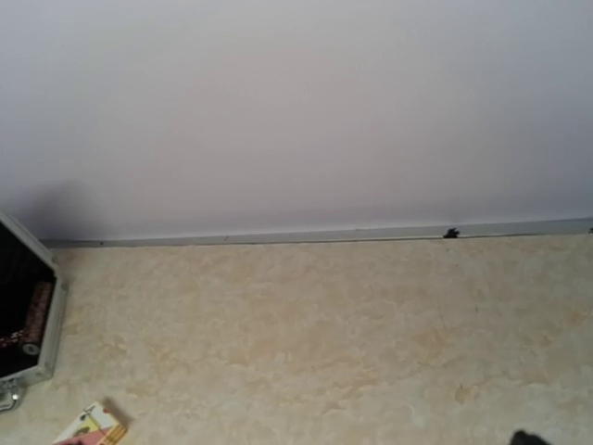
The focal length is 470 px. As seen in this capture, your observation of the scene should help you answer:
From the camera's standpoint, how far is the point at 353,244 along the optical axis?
0.685m

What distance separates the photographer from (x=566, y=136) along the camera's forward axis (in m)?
0.530

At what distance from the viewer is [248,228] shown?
77.8 cm

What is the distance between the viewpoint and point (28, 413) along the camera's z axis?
23.88 inches

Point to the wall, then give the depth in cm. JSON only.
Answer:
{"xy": [65, 209], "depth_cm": 85.9}

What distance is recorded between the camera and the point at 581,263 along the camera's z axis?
1.759 feet

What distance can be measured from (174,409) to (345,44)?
1.583 feet

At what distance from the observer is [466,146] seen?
0.577 meters

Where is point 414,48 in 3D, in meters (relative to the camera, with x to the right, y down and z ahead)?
(0.138, -0.197, 0.506)

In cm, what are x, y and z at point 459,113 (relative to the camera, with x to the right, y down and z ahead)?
(20.3, -13.3, 54.8)

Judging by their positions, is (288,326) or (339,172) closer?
(288,326)

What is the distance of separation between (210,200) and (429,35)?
1.381 ft

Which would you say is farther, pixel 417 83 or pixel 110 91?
pixel 110 91

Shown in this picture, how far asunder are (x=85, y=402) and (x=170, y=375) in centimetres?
13.2

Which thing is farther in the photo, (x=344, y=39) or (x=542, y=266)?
(x=542, y=266)

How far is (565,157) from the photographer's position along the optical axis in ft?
1.799

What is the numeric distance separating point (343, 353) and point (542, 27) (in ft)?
1.416

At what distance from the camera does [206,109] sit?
63.1cm
